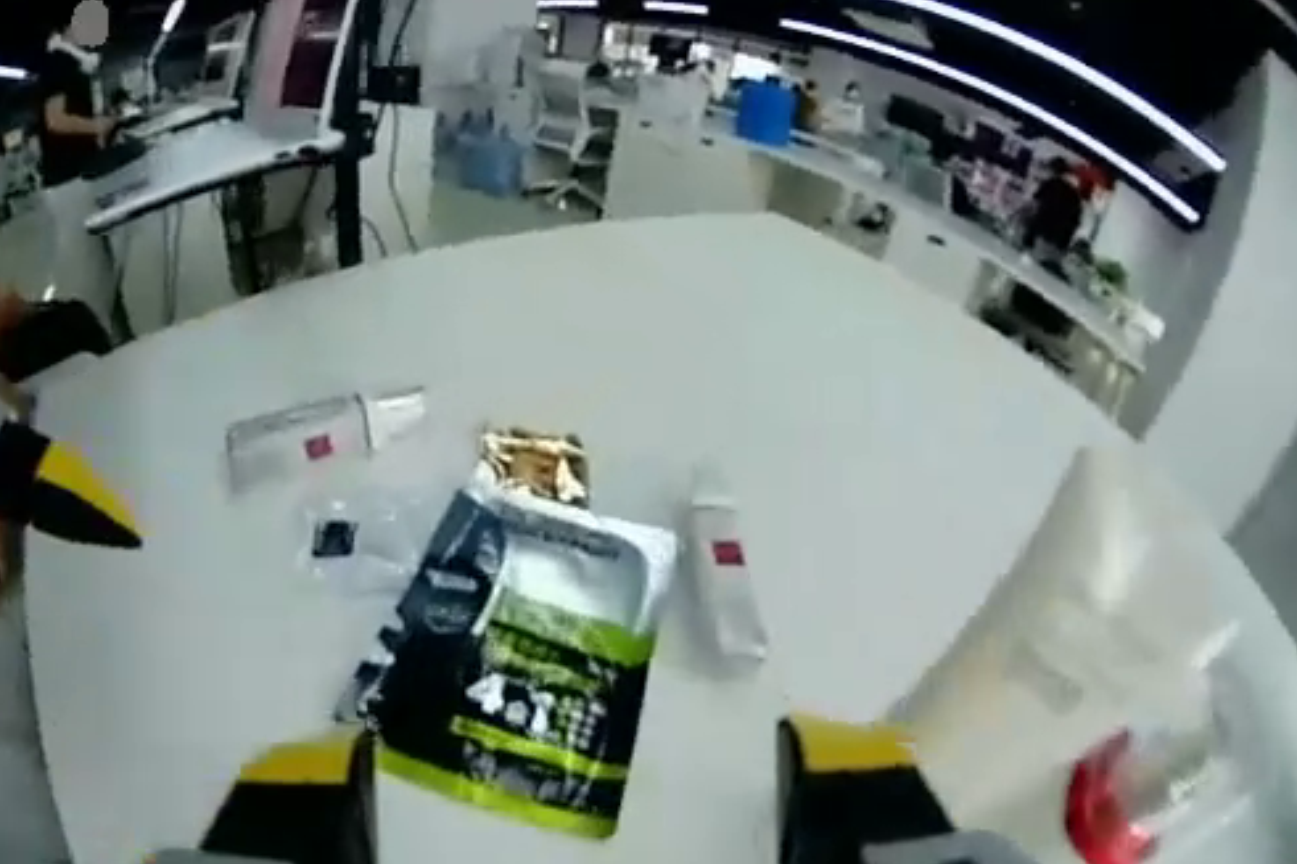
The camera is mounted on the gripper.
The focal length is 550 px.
A grasp on the green-and-black pouch requires a jaw opening of about 0.112 m.
The Euclidean distance from the small white tube at (725, 601) to the green-and-black pouch at (524, 661) measures 0.088 m.
Of the green-and-black pouch and the desk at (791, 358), the camera is farther from the desk.
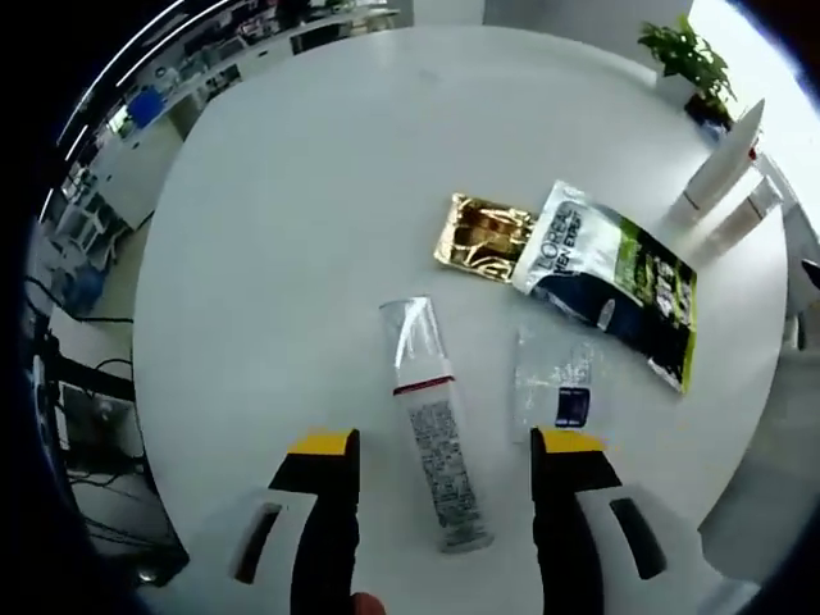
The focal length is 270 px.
A grasp on the gold sachet requires a jaw opening of about 0.052 m.
The Euclidean distance from the gold sachet at (484, 236) to the white table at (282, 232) measures 0.145 m.
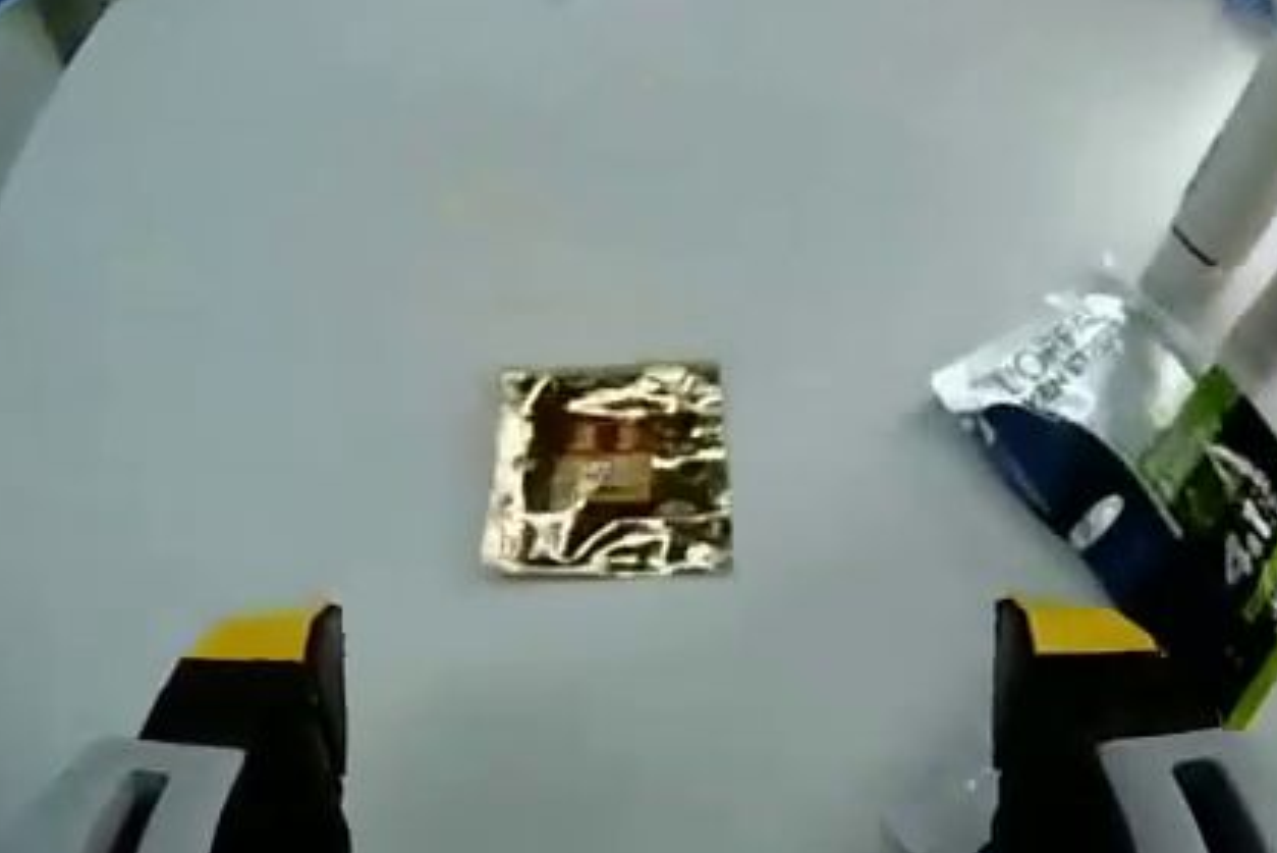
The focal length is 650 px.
A grasp on the gold foil packet requires a jaw opening of about 0.063 m.
The Euclidean distance from the dark blue-and-green sachet at (1153, 499) to the gold foil packet at (609, 469) measures 0.166 m.
